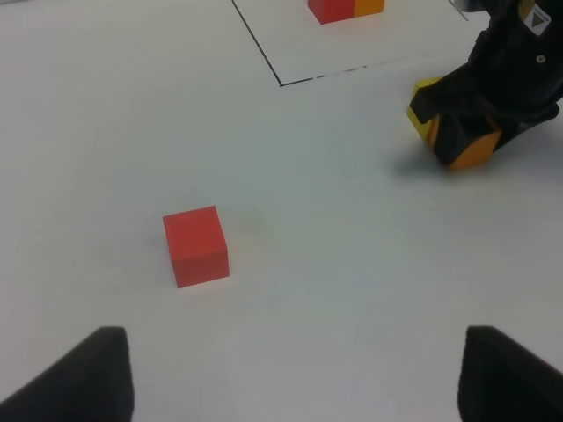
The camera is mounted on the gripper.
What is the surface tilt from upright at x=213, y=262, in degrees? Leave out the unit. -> 1
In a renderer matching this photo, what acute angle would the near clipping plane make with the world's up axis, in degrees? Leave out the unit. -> 53
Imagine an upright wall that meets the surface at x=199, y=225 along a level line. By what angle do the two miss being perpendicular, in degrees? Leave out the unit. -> 1
